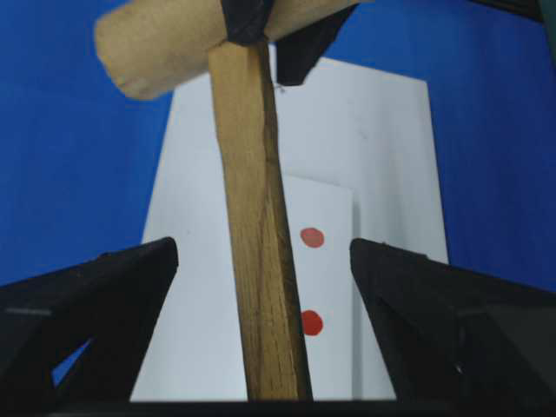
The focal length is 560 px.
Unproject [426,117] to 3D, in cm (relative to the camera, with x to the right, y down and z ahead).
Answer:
(13.7, -8.9, 50.8)

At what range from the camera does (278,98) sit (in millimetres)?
482

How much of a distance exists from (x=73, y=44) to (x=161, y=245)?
380mm

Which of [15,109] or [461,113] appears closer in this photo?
[15,109]

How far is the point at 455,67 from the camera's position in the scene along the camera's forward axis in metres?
0.555

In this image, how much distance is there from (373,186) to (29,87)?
281mm

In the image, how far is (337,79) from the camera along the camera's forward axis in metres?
0.511

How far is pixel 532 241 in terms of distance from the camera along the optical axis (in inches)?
18.06

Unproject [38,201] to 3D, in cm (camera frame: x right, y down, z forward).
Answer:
(-16.1, -1.1, 38.6)

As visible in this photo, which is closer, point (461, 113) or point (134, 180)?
point (134, 180)

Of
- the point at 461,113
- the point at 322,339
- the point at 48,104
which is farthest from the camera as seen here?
the point at 461,113

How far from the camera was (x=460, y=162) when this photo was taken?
0.489 m

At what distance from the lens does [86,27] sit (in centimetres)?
48.1

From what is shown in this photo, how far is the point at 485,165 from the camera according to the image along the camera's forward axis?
493mm

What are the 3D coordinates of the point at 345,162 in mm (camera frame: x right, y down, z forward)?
(58, -45, 461)

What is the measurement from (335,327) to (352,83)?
0.800ft

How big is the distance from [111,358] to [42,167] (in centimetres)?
31.1

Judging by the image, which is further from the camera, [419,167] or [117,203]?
[419,167]

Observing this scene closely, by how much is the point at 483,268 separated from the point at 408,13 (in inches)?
11.61

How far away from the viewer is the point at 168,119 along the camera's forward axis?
0.445 metres

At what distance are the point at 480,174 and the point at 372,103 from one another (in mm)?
112

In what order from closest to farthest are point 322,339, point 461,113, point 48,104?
point 322,339, point 48,104, point 461,113

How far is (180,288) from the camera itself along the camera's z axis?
37.2cm
